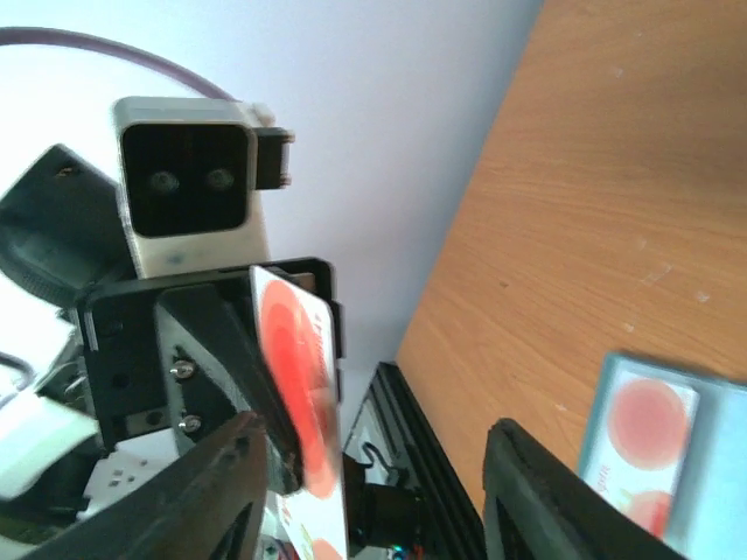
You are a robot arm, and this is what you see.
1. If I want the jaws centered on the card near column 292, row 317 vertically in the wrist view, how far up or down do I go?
1.6 cm up.
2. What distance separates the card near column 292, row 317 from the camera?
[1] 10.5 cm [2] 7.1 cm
1
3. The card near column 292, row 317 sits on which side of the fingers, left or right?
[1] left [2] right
1
